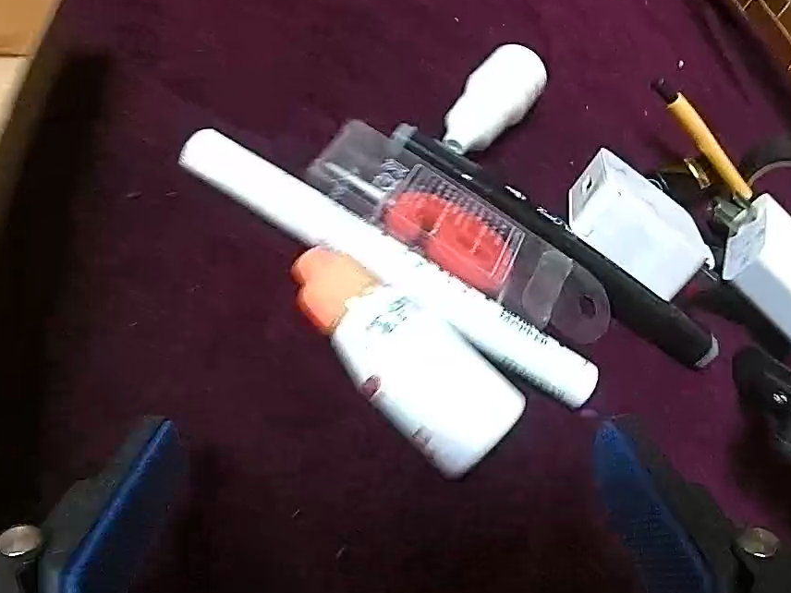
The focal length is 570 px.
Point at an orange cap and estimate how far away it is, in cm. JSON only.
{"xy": [326, 277], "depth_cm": 15.0}
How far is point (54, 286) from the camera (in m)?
0.137
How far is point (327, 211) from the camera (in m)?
0.162
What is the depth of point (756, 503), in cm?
18.0
